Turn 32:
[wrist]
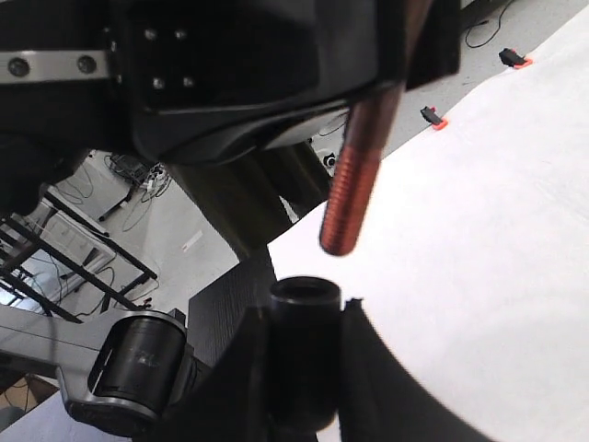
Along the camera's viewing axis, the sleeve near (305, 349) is 4.0in out.
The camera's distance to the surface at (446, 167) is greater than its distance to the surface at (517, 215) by 4.4in.
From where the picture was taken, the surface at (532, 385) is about 13.2in away.
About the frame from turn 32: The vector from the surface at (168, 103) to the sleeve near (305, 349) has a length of 2.5in.
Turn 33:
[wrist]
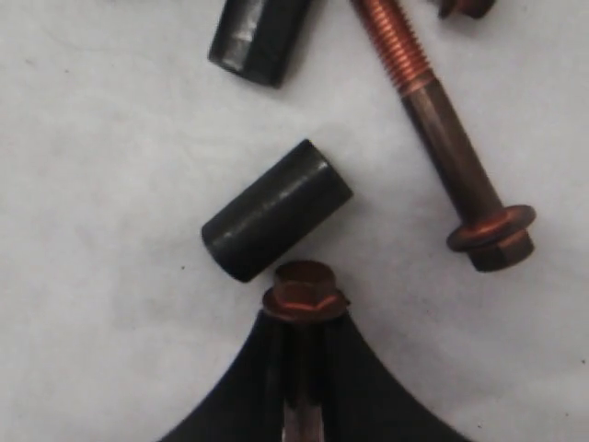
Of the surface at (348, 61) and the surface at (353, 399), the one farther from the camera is the surface at (348, 61).
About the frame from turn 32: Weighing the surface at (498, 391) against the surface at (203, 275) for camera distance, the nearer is the surface at (498, 391).
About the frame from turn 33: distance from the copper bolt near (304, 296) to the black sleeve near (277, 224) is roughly 0.7in
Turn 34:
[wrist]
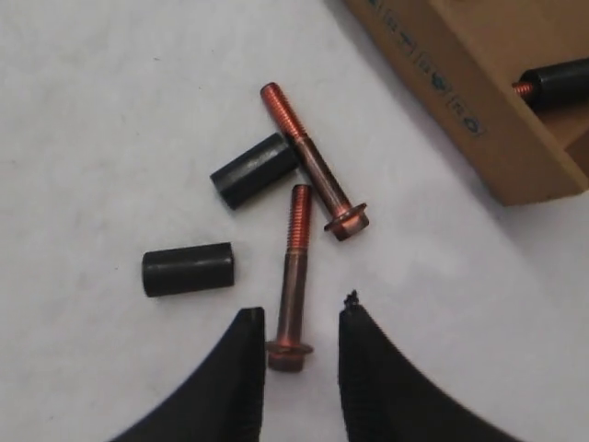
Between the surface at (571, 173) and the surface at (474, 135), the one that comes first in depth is the surface at (571, 173).
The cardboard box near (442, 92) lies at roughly 7.3in from the camera.
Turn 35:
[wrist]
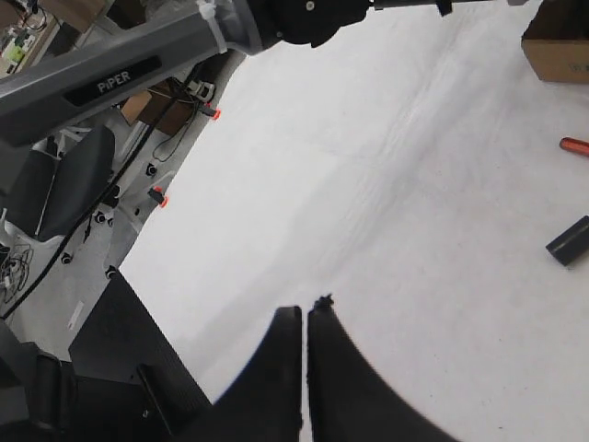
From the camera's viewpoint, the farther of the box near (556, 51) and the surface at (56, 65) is the box near (556, 51).
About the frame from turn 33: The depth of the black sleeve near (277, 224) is 4.0in.
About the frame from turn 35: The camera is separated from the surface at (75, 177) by 90.6in.
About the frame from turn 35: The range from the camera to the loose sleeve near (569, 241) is 11.8in.
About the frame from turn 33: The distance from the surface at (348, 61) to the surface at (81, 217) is 3.1in.
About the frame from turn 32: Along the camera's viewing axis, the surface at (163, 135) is 4.3in out.
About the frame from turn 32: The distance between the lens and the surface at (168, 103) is 4.2in.
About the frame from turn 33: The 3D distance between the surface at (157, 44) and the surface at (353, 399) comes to 3.6in.
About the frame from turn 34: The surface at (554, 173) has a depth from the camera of 6.3in.
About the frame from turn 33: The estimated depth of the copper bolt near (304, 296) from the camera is 4.0in.
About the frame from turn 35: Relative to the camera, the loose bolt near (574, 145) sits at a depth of 13.0in.
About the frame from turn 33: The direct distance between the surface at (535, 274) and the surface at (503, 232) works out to 1.1in.
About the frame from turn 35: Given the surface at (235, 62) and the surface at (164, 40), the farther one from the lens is the surface at (235, 62).
